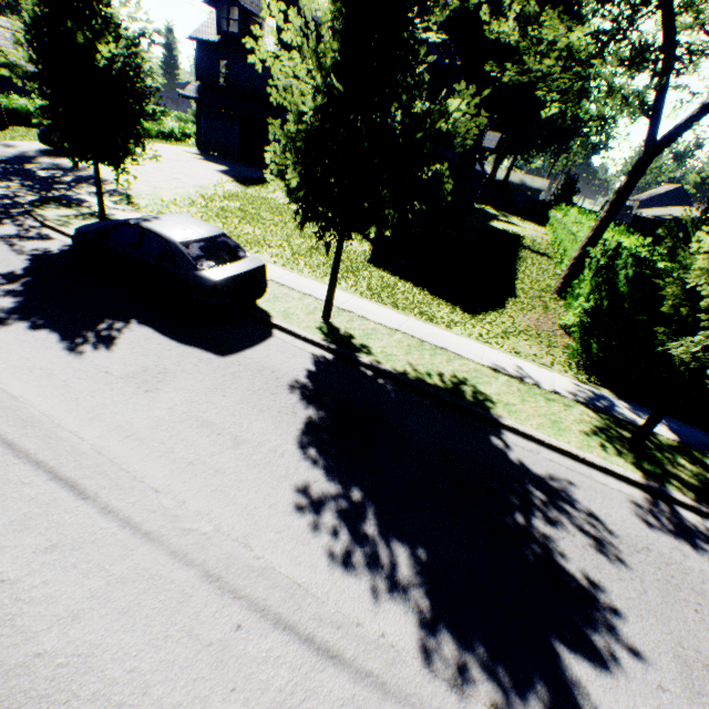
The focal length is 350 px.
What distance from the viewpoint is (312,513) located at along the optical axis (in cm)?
438

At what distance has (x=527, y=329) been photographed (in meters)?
11.5

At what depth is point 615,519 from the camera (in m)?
5.41

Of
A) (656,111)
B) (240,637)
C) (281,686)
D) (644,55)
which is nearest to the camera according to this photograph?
(281,686)

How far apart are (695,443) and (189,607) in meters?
9.91

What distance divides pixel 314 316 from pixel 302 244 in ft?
21.6

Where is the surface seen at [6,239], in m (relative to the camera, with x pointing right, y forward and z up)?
(-8.95, 9.11, 2.95)

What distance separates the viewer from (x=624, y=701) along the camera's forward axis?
340 centimetres

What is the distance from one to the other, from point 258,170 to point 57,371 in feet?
79.4

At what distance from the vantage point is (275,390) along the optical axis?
20.6 ft

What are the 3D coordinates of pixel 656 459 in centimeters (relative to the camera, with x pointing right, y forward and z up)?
(581, 682, -202)

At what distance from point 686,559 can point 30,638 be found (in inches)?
303

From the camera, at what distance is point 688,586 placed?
4.67 m

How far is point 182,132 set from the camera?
36.2 m

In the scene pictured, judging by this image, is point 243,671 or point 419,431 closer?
point 243,671

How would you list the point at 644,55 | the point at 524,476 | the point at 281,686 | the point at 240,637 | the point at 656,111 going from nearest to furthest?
1. the point at 281,686
2. the point at 240,637
3. the point at 524,476
4. the point at 644,55
5. the point at 656,111

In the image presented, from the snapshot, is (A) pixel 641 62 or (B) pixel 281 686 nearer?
(B) pixel 281 686

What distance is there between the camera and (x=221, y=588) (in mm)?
3475

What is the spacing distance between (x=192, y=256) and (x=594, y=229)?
13.2 meters

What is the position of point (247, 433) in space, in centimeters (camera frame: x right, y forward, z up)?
(-159, 526, -117)

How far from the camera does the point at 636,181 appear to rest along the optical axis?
11.6 metres

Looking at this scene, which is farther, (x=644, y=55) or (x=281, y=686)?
(x=644, y=55)

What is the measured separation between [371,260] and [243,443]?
10.7 metres
